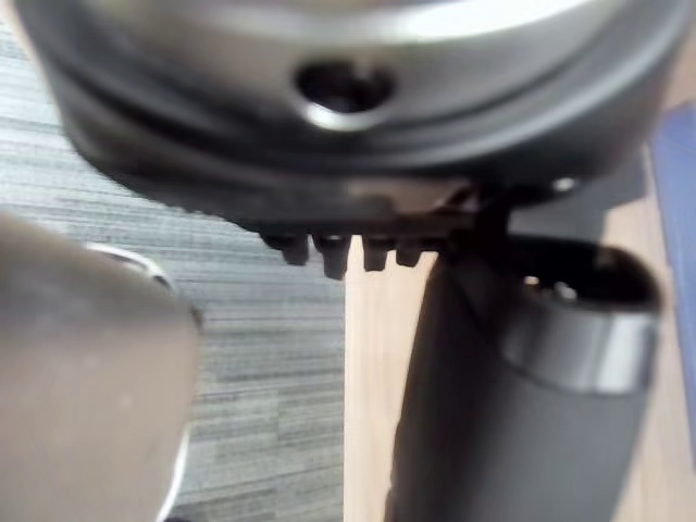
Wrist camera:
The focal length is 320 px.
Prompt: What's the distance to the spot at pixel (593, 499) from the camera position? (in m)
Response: 0.054 m.

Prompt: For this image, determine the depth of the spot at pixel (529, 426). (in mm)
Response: 49 mm.

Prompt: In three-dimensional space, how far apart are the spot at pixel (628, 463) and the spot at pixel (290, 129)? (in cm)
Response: 7.4 cm.

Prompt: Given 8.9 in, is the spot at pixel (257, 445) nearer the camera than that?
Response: No.

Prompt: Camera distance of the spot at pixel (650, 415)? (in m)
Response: 0.197 m.

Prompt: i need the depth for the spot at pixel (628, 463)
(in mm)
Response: 53 mm.

